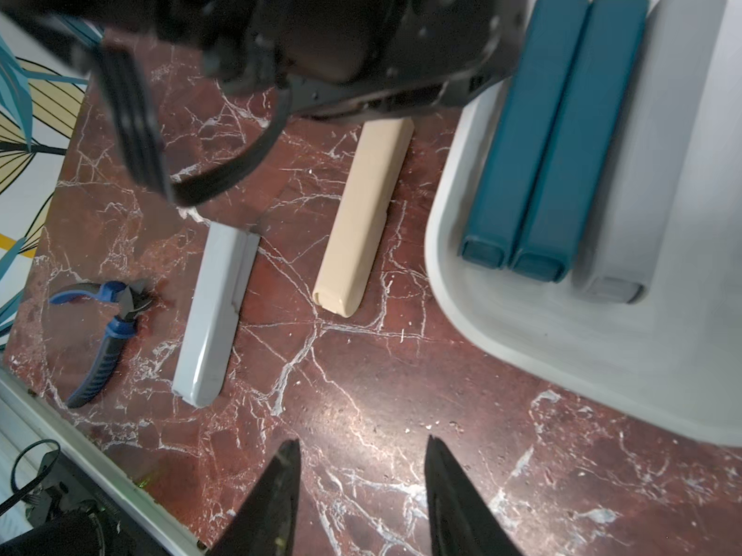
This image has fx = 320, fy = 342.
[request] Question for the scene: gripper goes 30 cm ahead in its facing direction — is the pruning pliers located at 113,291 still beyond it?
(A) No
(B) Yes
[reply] A
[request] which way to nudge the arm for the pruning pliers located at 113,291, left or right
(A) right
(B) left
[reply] B
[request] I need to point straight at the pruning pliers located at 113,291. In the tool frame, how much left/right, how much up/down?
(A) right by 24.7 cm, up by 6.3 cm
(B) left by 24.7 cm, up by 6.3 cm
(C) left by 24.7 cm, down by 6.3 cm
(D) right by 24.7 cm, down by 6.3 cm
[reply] C
